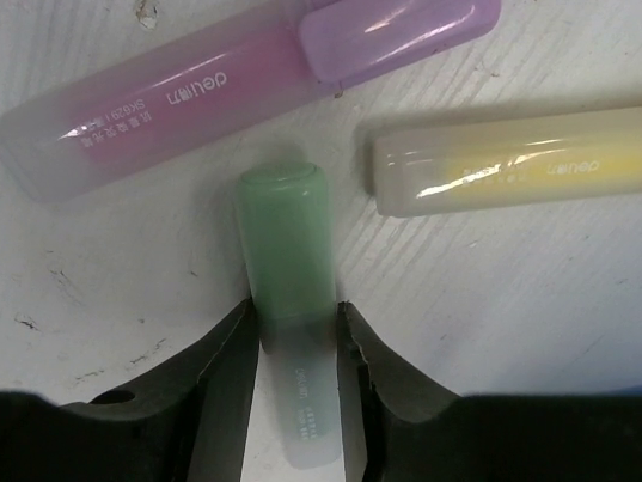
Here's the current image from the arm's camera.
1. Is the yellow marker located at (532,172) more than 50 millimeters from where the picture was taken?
Yes.
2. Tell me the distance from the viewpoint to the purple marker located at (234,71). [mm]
99
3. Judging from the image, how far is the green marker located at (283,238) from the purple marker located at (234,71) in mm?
41
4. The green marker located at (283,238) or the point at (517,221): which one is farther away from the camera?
point at (517,221)
